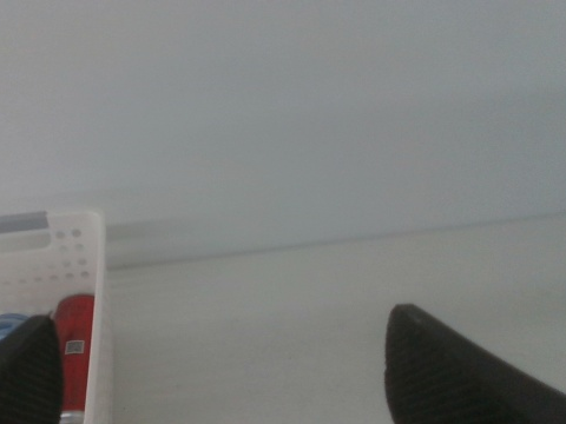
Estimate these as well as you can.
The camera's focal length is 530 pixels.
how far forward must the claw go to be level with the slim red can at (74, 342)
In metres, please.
0.300 metres
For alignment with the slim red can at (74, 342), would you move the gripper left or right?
left
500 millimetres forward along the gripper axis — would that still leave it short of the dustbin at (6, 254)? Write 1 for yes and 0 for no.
0
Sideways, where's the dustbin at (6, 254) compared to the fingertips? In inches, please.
7.5 inches left
